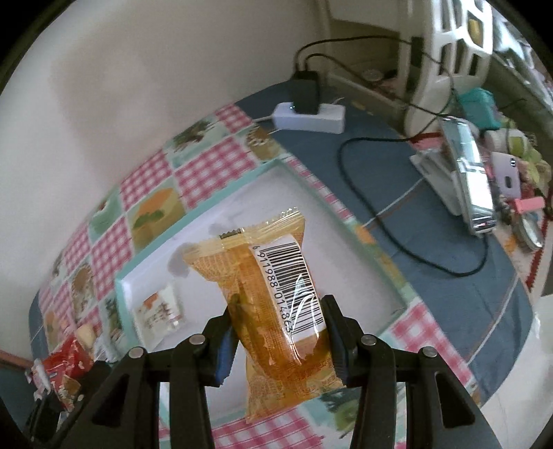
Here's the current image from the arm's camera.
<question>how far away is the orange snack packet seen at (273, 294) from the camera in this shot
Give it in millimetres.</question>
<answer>~90 mm</answer>
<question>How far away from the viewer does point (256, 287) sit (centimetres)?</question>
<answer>~9 cm</answer>
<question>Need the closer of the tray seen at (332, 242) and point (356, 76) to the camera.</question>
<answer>the tray seen at (332, 242)</answer>
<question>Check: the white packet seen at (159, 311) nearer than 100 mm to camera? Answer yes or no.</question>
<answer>no</answer>
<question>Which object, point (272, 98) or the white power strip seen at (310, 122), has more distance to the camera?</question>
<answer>point (272, 98)</answer>
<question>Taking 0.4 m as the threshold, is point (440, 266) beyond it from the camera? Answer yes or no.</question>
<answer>no</answer>
